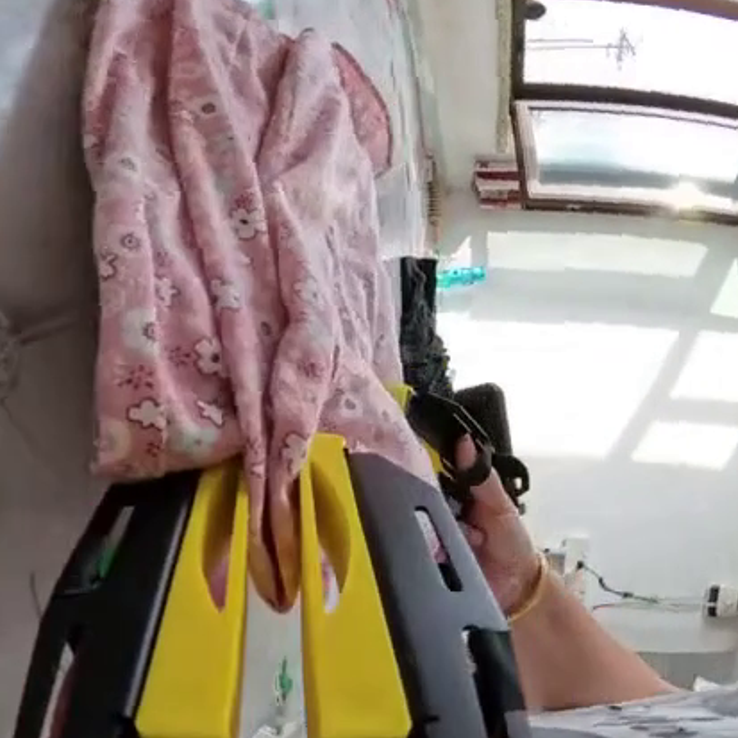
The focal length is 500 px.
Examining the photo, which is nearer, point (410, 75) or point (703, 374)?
point (410, 75)

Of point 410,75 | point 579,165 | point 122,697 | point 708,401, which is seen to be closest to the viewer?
point 122,697

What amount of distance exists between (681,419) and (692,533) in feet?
1.518

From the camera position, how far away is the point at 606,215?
2.216m

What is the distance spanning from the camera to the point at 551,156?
234.1 cm

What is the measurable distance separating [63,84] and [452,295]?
2.206 m

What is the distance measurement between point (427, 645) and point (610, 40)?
8.323 ft

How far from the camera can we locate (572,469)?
193.4cm

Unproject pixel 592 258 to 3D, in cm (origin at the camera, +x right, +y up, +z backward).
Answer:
(102.9, 51.9, -220.1)

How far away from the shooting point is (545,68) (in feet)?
6.676

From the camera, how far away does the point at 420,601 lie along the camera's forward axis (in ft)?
0.253

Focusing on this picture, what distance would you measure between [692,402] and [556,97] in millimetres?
1435

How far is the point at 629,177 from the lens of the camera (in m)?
2.261

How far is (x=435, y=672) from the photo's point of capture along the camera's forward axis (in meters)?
0.065

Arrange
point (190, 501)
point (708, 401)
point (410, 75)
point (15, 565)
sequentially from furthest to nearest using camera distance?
point (708, 401) > point (410, 75) > point (15, 565) > point (190, 501)

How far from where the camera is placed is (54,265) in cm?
14.2

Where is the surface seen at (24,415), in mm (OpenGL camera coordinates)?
(-104, -12, -128)

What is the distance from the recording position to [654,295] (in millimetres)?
2083

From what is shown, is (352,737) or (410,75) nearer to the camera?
(352,737)

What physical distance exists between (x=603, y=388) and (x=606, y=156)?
1.162 meters

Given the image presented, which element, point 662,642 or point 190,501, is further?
point 662,642

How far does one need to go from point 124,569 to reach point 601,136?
267.2 centimetres

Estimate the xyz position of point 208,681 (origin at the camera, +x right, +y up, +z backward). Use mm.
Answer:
(-22, -44, -59)
